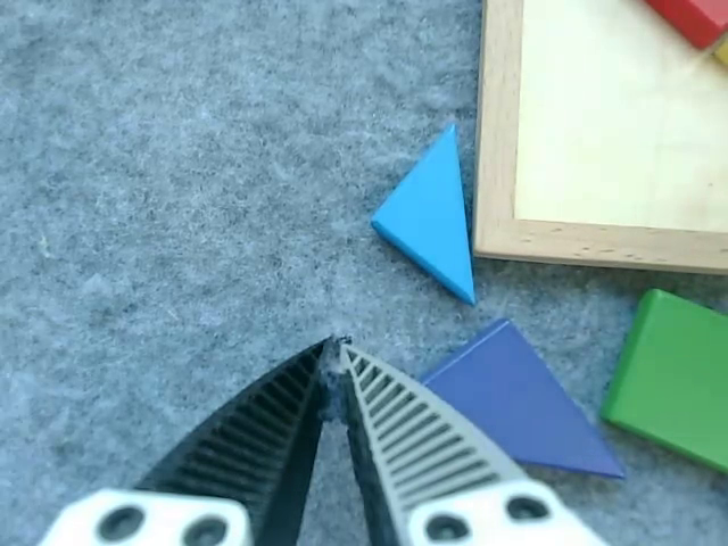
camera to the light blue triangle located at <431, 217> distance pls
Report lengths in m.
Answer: 0.127 meters.
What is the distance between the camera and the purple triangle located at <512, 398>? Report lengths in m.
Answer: 0.119 meters.
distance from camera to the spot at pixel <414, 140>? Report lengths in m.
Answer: 0.139 meters.
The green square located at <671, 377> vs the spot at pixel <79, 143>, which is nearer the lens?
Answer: The green square located at <671, 377>.
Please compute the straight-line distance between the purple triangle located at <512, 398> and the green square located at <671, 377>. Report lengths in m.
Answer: 0.037 meters.
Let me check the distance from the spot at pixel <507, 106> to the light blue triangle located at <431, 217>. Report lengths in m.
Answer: 0.035 meters.
